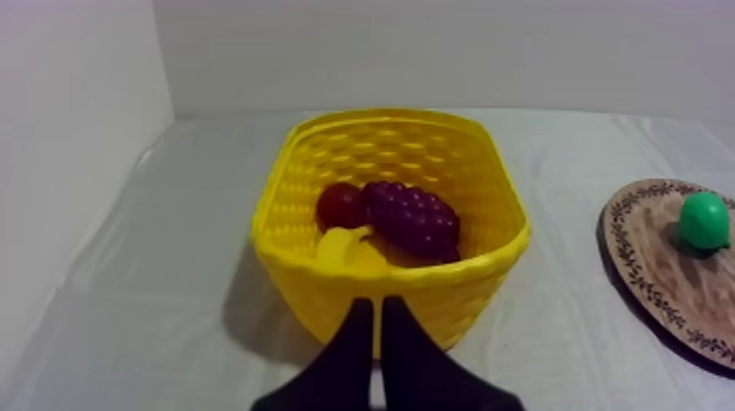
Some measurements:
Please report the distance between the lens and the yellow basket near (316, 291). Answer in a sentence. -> Looking through the camera, the yellow basket near (316, 291) is about 250 millimetres away.
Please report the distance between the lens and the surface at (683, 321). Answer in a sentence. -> Looking through the camera, the surface at (683, 321) is about 291 millimetres away.
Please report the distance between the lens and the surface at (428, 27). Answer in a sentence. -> Looking through the camera, the surface at (428, 27) is about 599 millimetres away.
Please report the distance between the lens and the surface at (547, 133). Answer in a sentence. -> Looking through the camera, the surface at (547, 133) is about 582 millimetres away.
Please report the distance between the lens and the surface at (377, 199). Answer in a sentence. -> Looking through the camera, the surface at (377, 199) is about 393 millimetres away.
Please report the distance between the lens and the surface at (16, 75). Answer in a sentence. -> Looking through the camera, the surface at (16, 75) is about 292 millimetres away.
